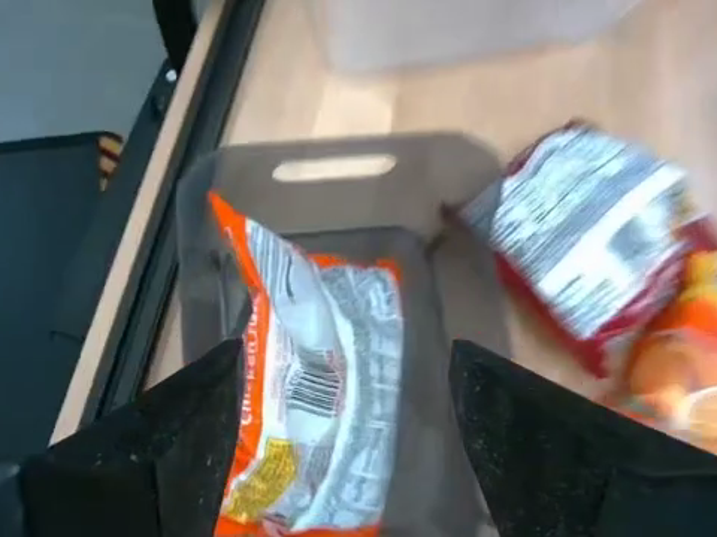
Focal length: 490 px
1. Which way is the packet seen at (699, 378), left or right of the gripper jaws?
right
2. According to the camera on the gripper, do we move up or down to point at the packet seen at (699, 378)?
down
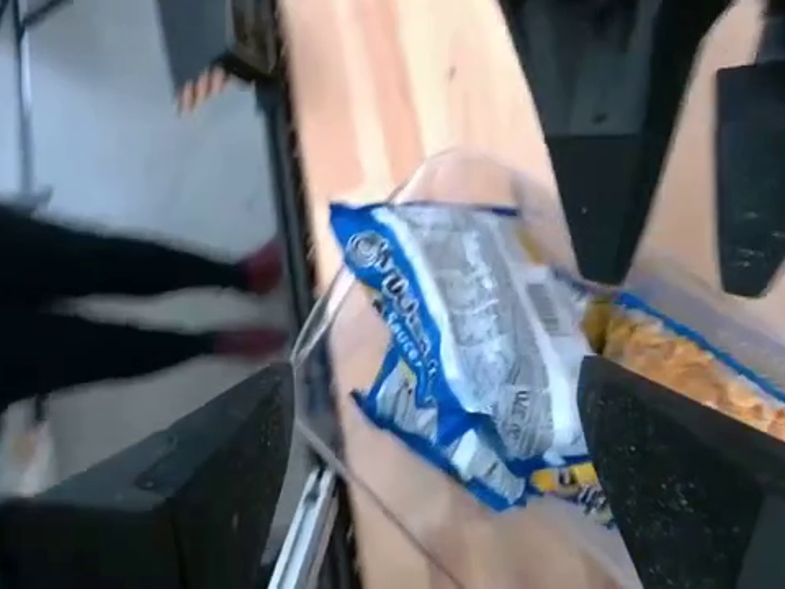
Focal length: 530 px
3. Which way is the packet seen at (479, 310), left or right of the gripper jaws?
right
